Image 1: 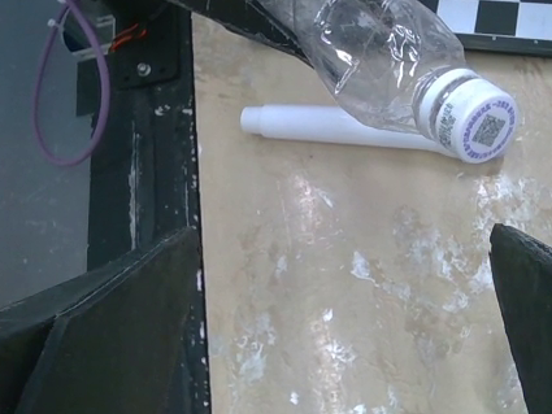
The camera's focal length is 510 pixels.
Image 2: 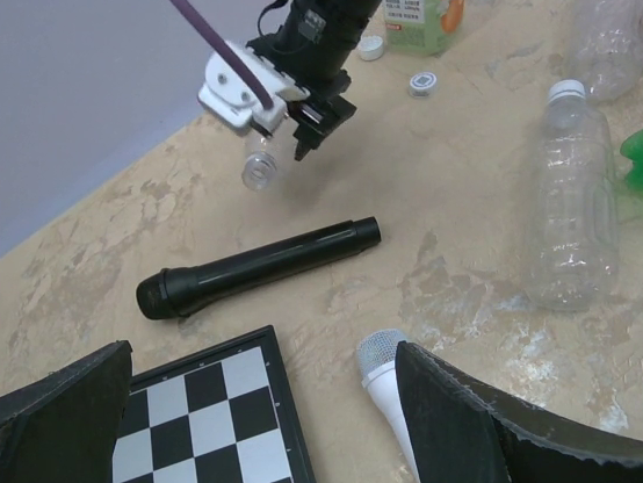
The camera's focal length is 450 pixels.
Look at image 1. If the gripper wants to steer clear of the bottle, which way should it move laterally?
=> left
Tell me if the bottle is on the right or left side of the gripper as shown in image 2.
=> right
